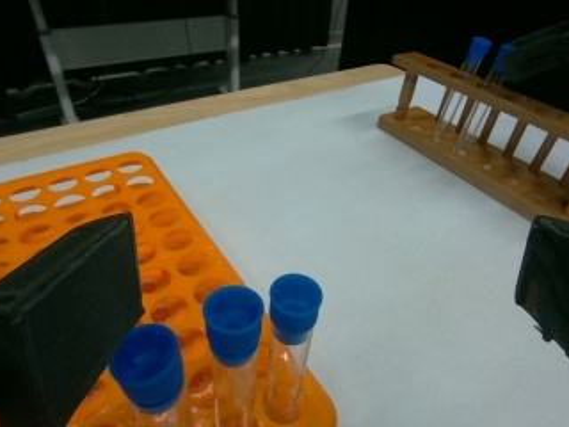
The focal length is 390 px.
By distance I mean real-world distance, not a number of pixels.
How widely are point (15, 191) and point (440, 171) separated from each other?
368 millimetres

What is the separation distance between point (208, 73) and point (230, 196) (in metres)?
2.063

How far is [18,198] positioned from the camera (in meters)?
0.268

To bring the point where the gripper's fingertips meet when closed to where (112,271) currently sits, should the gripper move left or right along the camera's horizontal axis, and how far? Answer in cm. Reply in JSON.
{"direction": "left", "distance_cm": 4.6}

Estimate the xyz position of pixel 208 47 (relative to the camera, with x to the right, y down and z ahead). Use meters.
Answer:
(-0.351, -0.774, 1.801)

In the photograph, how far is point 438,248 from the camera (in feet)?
1.007

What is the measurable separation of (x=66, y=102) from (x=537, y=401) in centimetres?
176.3

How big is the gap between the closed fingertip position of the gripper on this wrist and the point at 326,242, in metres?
0.192

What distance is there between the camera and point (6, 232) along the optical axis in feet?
0.737

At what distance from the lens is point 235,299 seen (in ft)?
0.351

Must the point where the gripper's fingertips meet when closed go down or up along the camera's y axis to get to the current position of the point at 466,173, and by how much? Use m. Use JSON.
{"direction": "up", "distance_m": 0.048}

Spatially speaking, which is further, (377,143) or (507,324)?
(377,143)

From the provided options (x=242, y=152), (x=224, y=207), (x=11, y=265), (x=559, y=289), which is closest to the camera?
(x=559, y=289)

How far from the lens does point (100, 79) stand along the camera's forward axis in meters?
1.999

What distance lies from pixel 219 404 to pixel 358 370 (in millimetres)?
118

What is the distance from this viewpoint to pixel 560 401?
21.5 centimetres

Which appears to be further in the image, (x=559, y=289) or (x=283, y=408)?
(x=283, y=408)

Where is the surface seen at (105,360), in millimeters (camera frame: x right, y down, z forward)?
(-34, 28, 75)

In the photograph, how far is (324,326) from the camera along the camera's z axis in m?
0.245

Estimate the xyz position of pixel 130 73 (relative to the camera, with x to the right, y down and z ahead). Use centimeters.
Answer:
(-82.4, -74.9, 208.0)

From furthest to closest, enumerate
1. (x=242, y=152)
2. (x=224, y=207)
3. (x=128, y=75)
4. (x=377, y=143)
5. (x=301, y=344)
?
(x=128, y=75), (x=377, y=143), (x=242, y=152), (x=224, y=207), (x=301, y=344)

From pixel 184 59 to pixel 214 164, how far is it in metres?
2.055

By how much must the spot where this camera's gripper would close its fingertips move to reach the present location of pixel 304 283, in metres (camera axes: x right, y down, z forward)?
(-0.005, 0.015, 0.009)

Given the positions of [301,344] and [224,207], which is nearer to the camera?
[301,344]

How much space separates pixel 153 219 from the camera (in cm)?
24.3

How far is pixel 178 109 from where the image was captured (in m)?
0.513

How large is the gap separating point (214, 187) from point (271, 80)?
200.9cm
